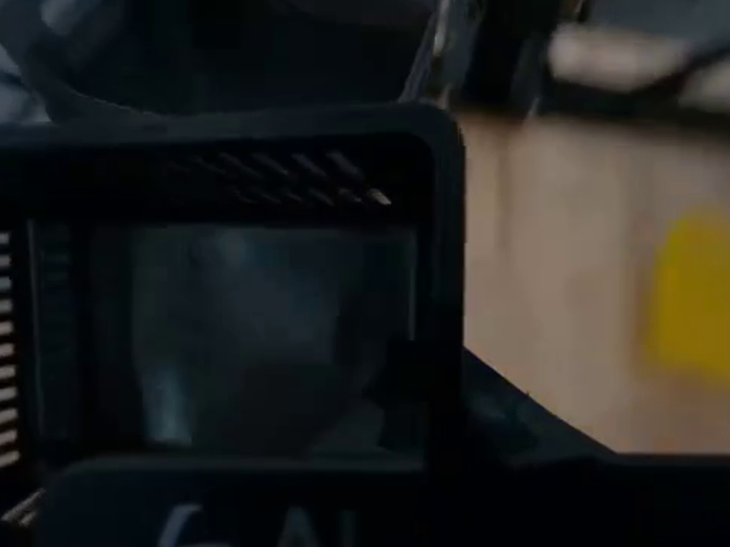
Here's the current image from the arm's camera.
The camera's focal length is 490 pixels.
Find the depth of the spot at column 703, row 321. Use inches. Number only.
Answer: 18.8
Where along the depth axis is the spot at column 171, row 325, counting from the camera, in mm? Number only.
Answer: 221
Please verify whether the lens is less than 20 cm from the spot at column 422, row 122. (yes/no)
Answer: yes
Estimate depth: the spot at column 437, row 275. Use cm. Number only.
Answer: 9.7
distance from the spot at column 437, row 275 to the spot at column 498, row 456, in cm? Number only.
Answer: 4.3
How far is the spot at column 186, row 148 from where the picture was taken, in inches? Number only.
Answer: 4.9
